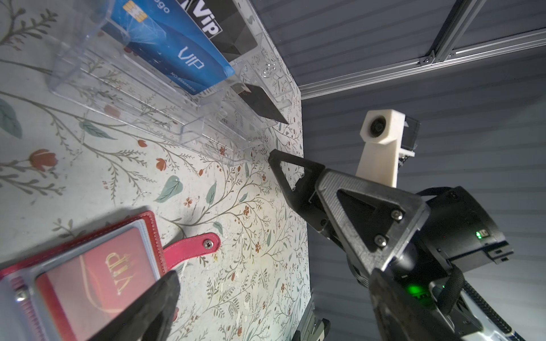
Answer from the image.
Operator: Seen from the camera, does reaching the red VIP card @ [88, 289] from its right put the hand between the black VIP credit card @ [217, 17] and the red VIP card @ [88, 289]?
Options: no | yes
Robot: yes
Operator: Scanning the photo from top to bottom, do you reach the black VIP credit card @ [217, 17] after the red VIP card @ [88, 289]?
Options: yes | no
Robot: no
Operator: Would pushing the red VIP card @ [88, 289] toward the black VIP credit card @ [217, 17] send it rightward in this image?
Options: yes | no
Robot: yes
